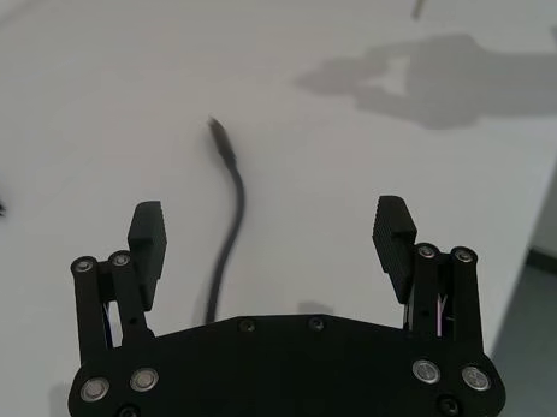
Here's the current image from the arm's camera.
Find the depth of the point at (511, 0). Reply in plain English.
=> 0.343 meters or so.
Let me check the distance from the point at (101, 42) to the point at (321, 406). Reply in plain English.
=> Around 0.408 meters, point to point.
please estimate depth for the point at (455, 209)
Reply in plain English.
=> About 0.235 meters from the camera.
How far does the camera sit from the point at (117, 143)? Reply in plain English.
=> Looks like 0.317 meters.
